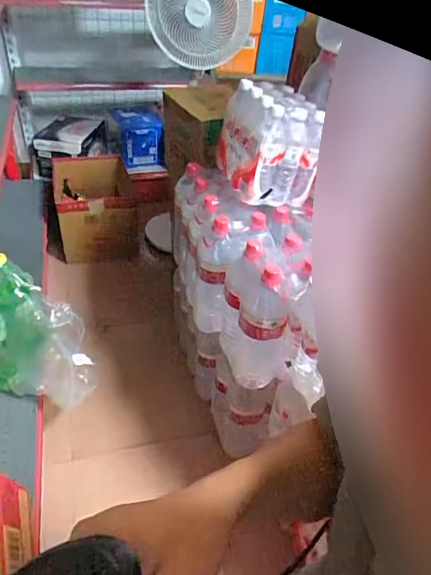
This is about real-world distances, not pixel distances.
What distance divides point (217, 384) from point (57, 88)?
5.760 ft

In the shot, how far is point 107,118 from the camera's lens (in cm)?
229.7

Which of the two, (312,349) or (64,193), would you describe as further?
(64,193)

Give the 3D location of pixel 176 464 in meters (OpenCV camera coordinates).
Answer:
(-0.115, 0.519, 1.282)

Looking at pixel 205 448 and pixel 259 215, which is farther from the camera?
pixel 205 448

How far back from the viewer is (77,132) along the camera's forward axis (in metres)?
2.212

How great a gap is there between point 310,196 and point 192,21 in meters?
0.856

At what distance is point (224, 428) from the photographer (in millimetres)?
1249

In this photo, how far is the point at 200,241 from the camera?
1.070 m

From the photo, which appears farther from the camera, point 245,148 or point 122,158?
point 122,158

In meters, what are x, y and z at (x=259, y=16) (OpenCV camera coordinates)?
(0.205, -1.277, 2.057)

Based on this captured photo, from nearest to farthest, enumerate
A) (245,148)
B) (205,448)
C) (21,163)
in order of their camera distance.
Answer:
(245,148) < (205,448) < (21,163)

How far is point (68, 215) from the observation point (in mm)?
1723

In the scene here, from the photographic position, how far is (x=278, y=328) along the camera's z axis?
0.931 meters

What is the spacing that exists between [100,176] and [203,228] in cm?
143.2

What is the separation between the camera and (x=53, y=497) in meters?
1.149

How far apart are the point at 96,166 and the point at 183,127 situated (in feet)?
2.769

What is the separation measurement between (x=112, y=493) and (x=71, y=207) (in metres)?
1.049

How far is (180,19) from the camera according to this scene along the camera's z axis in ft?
4.828

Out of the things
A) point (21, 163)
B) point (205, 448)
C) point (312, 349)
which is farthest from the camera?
point (21, 163)

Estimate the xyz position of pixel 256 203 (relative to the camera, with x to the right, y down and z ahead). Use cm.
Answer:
(10.2, -20.7, 107.6)

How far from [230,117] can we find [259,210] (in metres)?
0.250

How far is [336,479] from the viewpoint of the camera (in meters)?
0.469
